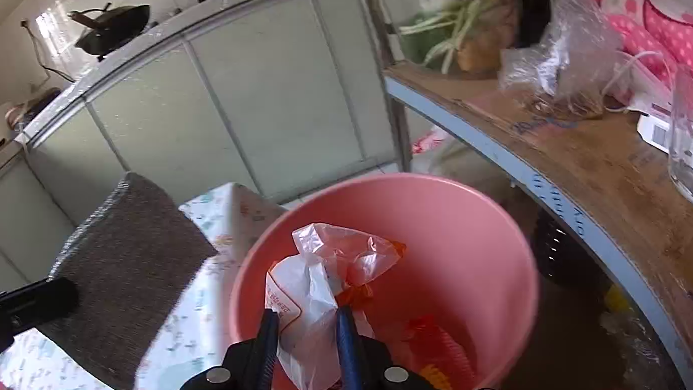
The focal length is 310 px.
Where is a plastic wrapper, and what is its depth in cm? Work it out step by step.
Location: (336, 262)
Edge pixels: (282, 367), (351, 230)
Span in the image = √((351 - 282)² + (367 - 230)²) = 153 px
True span ≈ 7.0 cm
Depth = focal length · true span / span in the image = 310 · 7.0 / 153 = 14.2 cm
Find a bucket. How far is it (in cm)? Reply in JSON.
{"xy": [465, 271], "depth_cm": 27.0}
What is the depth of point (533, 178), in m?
0.22
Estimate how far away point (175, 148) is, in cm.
94.1
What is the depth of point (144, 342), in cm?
14.9
